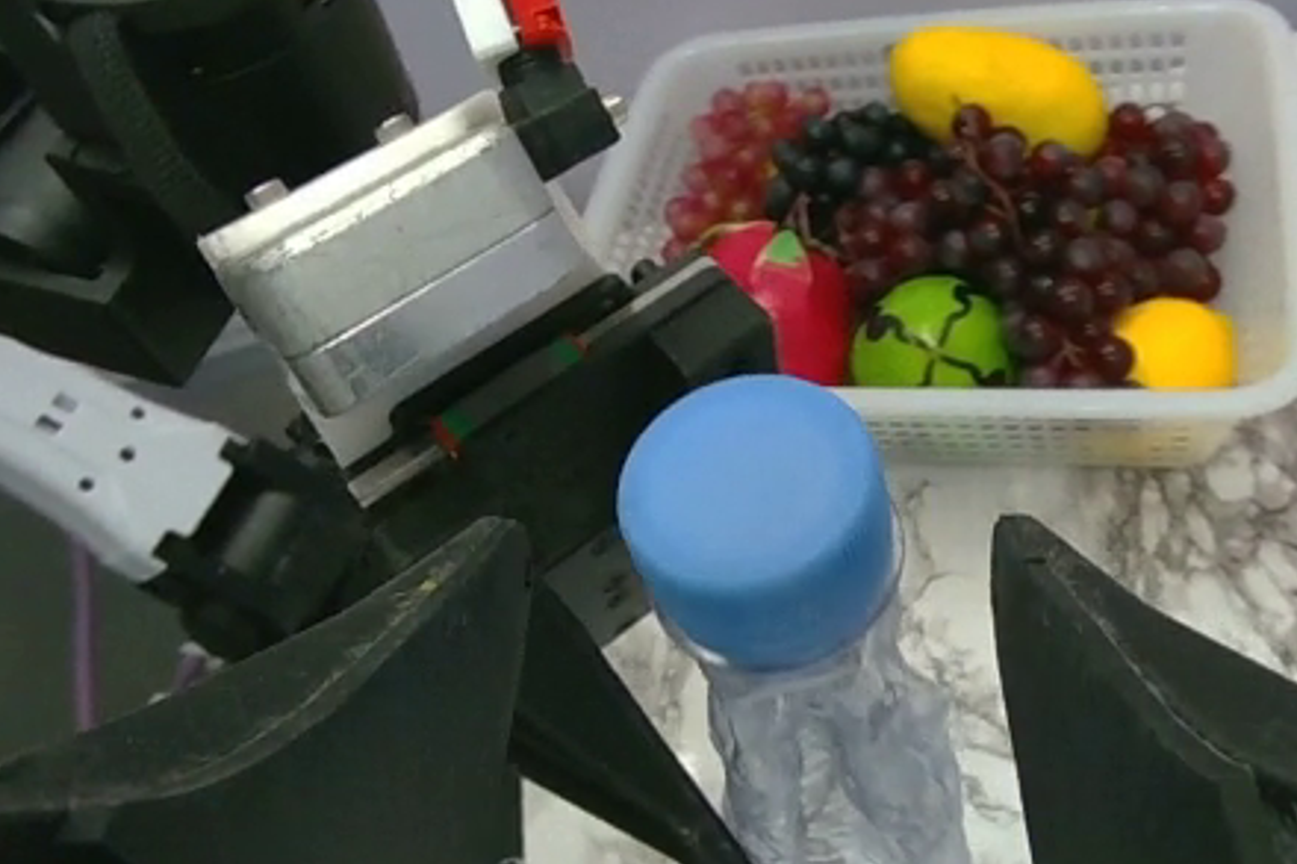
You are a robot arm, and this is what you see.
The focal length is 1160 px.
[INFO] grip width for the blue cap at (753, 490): 30 mm
